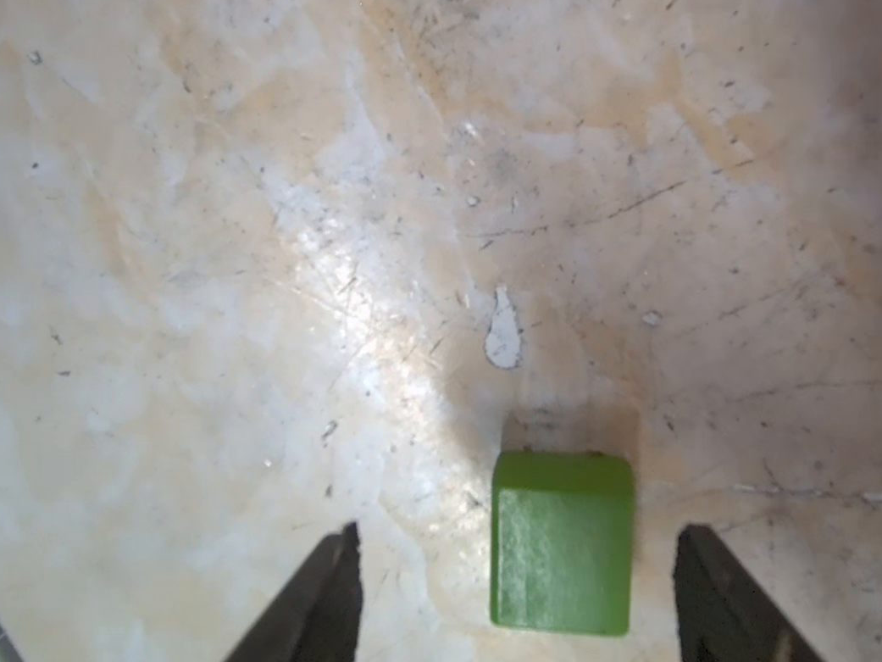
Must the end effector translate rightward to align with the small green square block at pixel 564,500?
Yep
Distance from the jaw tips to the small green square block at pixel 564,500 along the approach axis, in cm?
That'd be 2.3 cm.
